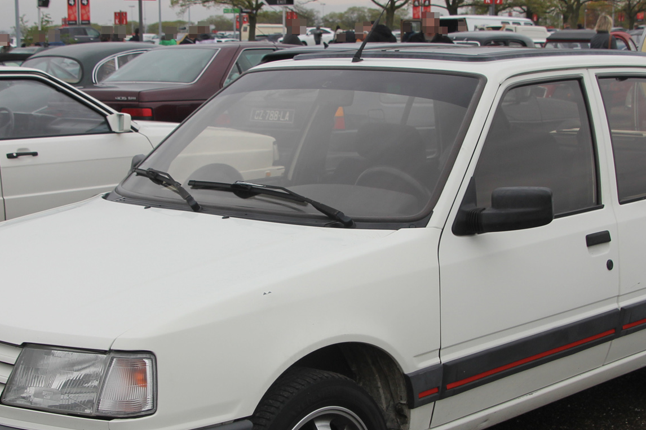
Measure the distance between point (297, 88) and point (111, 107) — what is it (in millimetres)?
5980

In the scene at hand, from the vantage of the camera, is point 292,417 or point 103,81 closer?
point 292,417

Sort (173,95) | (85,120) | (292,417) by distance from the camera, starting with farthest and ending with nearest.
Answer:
(173,95) > (85,120) > (292,417)

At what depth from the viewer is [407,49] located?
403 cm

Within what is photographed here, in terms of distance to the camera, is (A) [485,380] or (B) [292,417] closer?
(B) [292,417]

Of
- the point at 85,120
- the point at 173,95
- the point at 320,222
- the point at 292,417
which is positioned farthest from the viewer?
the point at 173,95

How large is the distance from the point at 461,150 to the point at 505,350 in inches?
27.9

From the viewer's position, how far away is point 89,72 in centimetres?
1262

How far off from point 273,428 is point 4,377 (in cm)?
73

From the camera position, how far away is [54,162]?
681cm

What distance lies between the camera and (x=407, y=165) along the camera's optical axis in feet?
11.0

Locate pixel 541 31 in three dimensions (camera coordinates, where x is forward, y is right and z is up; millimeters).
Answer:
(31453, 7042, 5909)

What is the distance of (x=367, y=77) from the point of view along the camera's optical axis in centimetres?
369

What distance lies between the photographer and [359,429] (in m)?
2.91

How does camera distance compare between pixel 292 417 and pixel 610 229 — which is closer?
pixel 292 417

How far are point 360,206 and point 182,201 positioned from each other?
28.2 inches

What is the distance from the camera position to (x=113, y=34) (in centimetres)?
3322

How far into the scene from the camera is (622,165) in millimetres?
3879

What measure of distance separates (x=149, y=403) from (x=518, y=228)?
4.52 feet

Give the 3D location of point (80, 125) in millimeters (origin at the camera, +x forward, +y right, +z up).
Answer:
(7196, -1818, 668)

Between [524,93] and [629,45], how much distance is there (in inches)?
678

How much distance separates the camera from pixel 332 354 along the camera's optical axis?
10.1ft

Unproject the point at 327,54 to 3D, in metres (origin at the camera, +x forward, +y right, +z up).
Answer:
(4.40, 0.02, 0.73)
